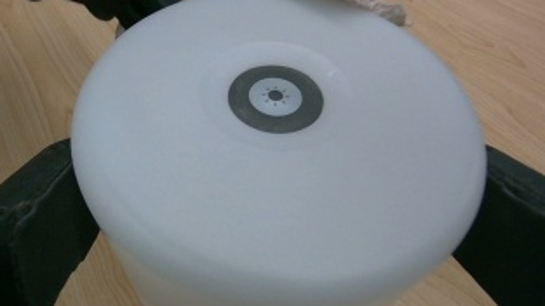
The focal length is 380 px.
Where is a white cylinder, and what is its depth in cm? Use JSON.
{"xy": [279, 150], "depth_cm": 6.3}
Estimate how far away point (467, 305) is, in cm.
16.4
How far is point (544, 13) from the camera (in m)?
0.31
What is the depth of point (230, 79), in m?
0.07
